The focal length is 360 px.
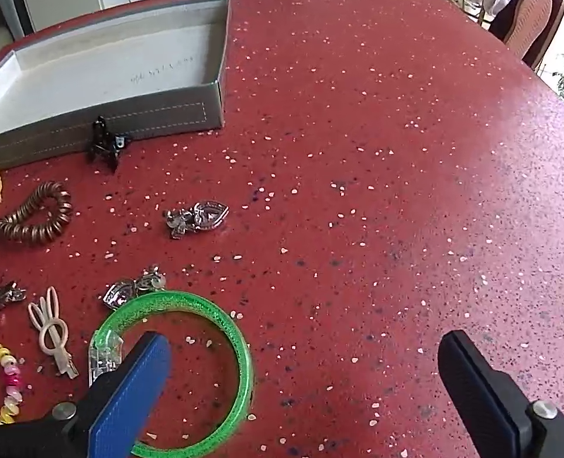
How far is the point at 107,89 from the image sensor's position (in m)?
0.275

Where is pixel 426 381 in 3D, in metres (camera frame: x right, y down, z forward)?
(0.062, 0.066, 0.137)

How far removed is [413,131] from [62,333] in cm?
24.9

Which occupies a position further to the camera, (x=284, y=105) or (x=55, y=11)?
(x=55, y=11)

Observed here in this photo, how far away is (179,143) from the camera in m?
0.231

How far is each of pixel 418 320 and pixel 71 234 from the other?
0.196 metres

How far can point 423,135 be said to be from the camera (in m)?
0.230

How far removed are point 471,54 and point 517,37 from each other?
0.510 metres

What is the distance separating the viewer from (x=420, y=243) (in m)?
0.179

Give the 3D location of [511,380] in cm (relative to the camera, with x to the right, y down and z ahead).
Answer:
(5.9, 3.9, 7.4)

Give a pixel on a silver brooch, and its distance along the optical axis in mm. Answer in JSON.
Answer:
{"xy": [196, 219], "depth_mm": 184}

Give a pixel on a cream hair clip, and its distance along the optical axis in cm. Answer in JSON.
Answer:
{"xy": [52, 330], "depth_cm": 15.0}

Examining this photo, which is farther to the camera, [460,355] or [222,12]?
[222,12]

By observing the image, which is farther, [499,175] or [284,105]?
[284,105]

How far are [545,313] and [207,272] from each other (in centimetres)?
17.9

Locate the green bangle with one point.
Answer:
[187,374]

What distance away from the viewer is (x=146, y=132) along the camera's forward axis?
230 millimetres

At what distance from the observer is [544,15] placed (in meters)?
0.544

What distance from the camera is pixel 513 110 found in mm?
255

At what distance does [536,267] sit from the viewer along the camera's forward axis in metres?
0.167
